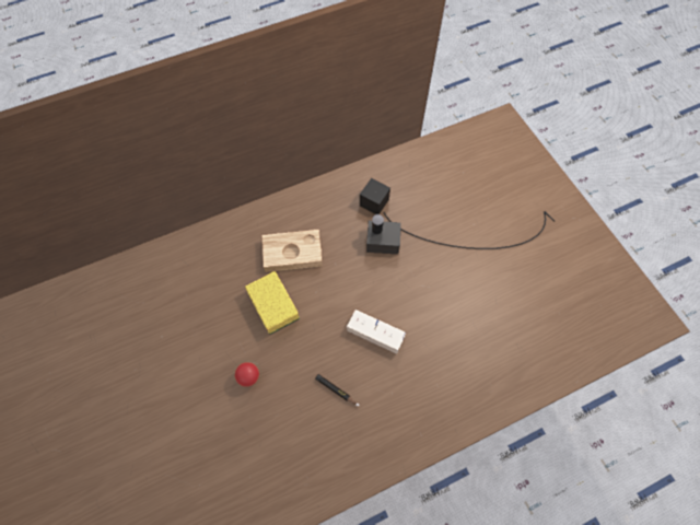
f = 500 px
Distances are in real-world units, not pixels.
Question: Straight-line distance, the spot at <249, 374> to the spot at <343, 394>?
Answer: 16 centimetres.

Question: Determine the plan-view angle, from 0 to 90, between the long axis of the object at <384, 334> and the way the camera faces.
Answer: 63 deg.

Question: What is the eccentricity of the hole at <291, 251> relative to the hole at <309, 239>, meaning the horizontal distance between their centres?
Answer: 4 centimetres.

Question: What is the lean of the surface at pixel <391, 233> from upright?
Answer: 90 deg.

